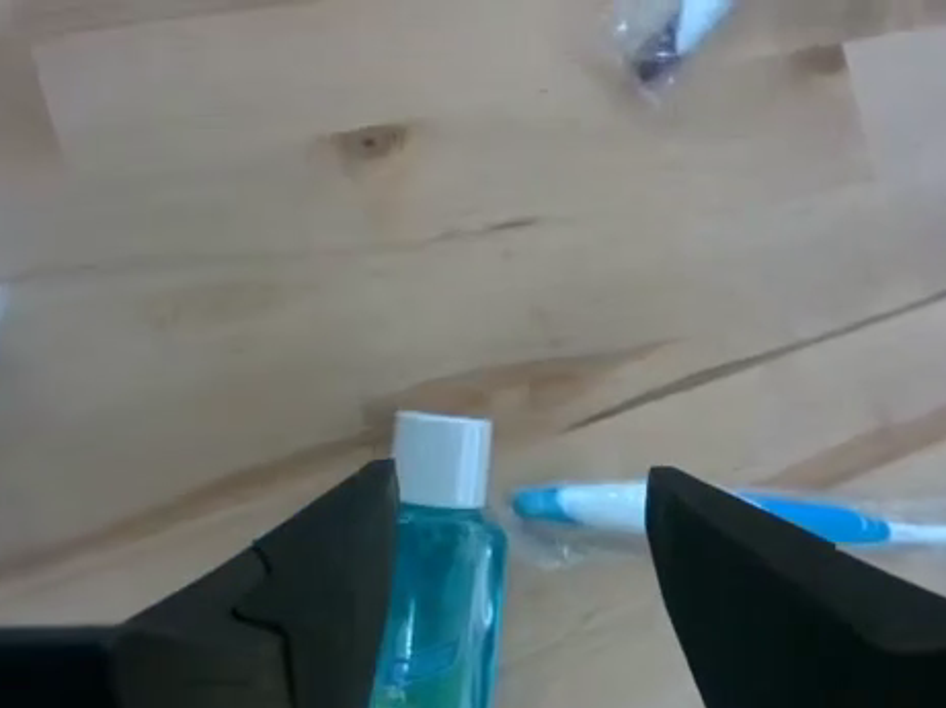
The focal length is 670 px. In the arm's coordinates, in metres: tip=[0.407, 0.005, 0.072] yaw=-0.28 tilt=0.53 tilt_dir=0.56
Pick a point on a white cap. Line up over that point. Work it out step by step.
White cap: at (442, 460)
Going straight down, the gripper lands at: (440, 468)
Error right in the picture ≈ 0.001 m
Error up in the picture ≈ 0.001 m
Picture right, in the arm's axes = (cos(yaw), sin(yaw)) = (cos(-0.28), sin(-0.28)) = (0.961, -0.276)
Picture up, in the arm's axes = (-sin(yaw), cos(yaw)) = (0.276, 0.961)
Move = error right × picture right + error up × picture up = 0.001 × (0.961, -0.276) + 0.001 × (0.276, 0.961) = (0.001, 0.001) m
Target = tip + move = (0.407, 0.005) + (0.001, 0.001) = (0.408, 0.006) m
Distance to move = √(0.001² + 0.001²) = 0.001 m
Already lined up (within 0.02 m)? 0.001 < 0.02, so yes
